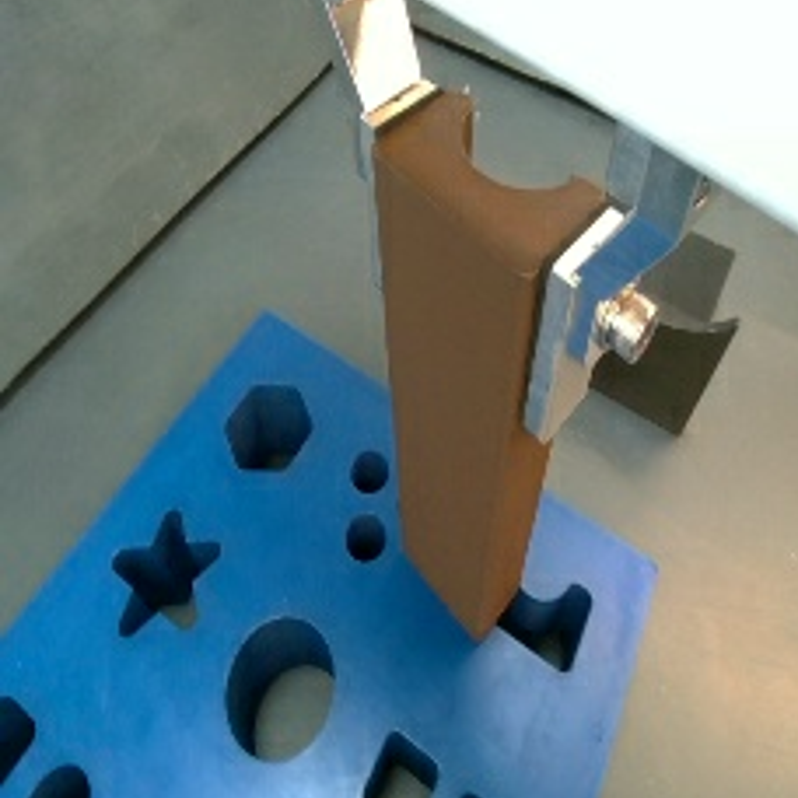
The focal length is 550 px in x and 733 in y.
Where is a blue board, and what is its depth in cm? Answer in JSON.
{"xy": [127, 747], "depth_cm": 20.2}
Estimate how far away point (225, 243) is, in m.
0.40
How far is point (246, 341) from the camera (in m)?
0.29
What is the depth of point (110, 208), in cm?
36.3
